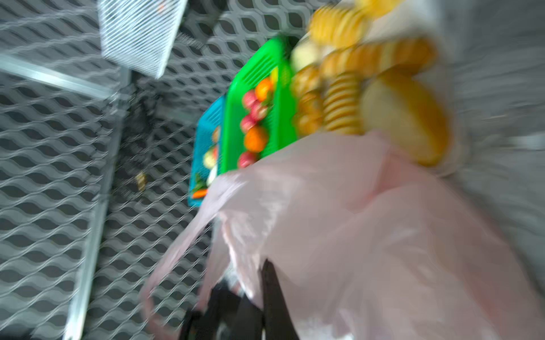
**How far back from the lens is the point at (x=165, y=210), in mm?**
766 millimetres or so.

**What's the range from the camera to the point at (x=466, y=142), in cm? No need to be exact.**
Maybe 23 centimetres.

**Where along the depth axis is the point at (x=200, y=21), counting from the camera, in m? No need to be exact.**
Depth: 0.48 metres.

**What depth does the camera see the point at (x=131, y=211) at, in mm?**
Its depth is about 700 millimetres.

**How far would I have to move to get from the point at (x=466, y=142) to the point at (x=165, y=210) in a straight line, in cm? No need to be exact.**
That's roughly 86 centimetres.

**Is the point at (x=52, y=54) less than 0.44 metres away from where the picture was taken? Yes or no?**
no

